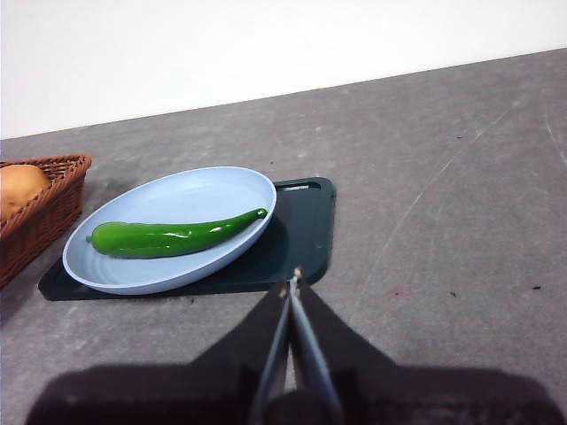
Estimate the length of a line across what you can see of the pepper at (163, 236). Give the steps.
True span ≈ 13.8 cm
Edges: (91, 243), (243, 229)
Span in the image = sqrt((243 - 91)^2 + (243 - 229)^2) = 153 px
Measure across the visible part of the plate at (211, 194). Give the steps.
True span ≈ 19.2 cm
Edges: (67, 271), (275, 193)
Span in the image = sqrt((275 - 67)^2 + (271 - 193)^2) = 222 px
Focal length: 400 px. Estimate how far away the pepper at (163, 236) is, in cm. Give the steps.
Depth = focal length * true span / span in the image = 400 * 13.8 / 153 = 36.1 cm
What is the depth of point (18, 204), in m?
0.443
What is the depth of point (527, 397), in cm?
5.3
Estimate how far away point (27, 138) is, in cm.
83.9
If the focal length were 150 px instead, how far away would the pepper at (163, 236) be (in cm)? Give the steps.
Depth = focal length * true span / span in the image = 150 * 13.8 / 153 = 13.5 cm
